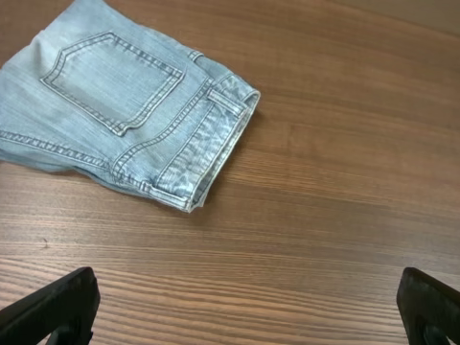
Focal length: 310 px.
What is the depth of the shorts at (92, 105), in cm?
33.7
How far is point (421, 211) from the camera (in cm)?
43.2
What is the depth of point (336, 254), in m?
0.382
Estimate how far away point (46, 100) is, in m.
0.320
